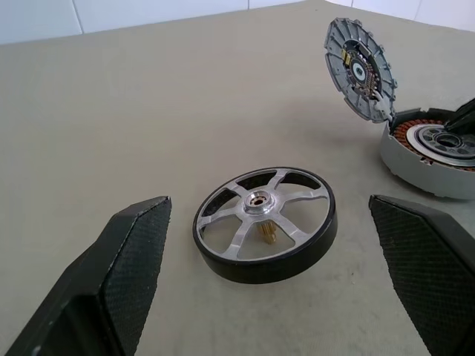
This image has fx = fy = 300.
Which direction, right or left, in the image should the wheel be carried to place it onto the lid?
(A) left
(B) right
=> (B)
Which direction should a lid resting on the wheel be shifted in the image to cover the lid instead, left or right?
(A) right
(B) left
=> (A)
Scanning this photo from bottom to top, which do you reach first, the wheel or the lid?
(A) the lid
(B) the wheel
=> (B)
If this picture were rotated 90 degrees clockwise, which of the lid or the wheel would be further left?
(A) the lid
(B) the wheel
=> (B)
